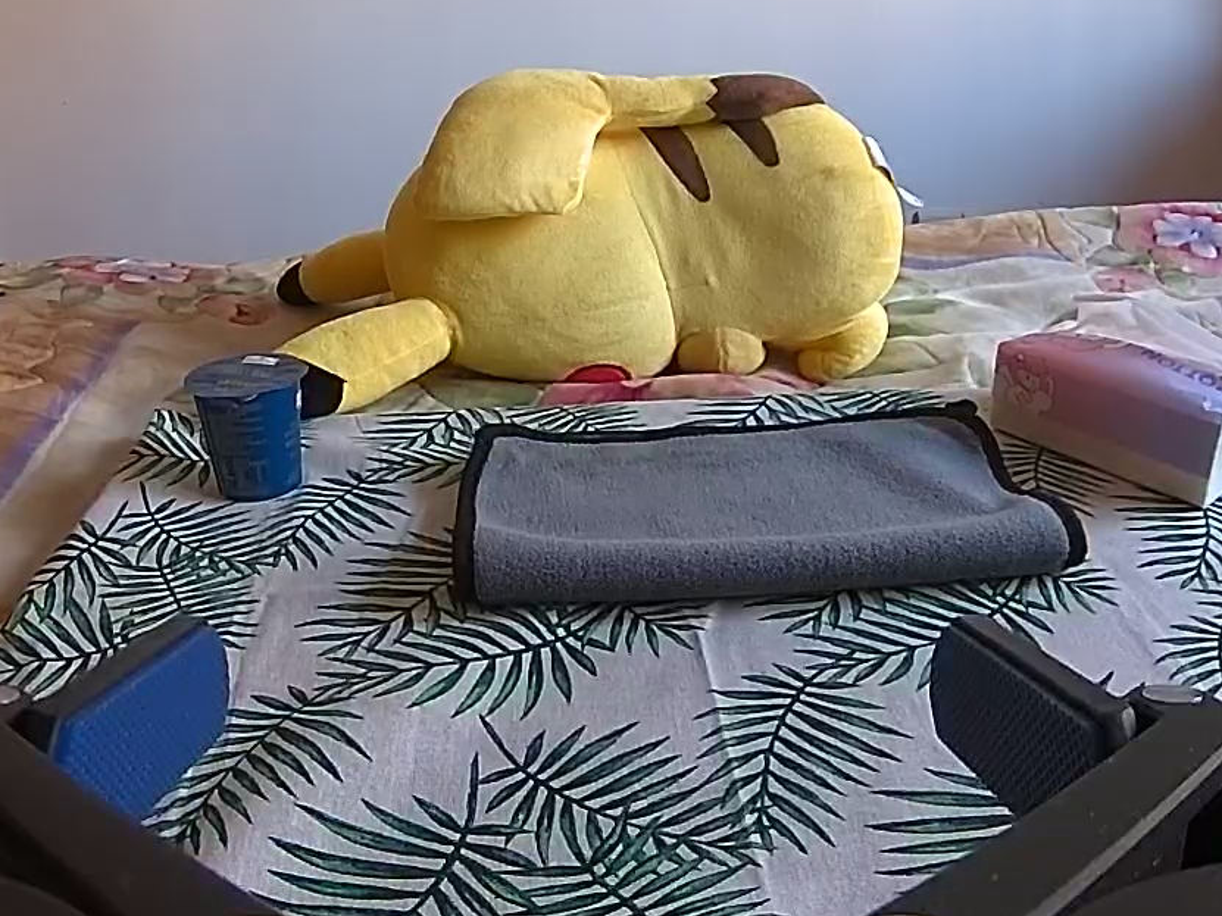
Could you check which is nearer to the camera, the yellow plush toy near <652, 253> or the pink tissue pack near <1137, 415>? It's the pink tissue pack.
Between the grey towel near <762, 518> and the palm-leaf cloth near <519, 768>, which is further from where the shot was taken? The grey towel is farther.
Next, the distance between the yellow plush toy near <652, 253> and the pink tissue pack near <1137, 415>. The distance is about 0.341m.
Tell me the actual length of the blue cup near <250, 430>. Roughly 0.077m at its longest.
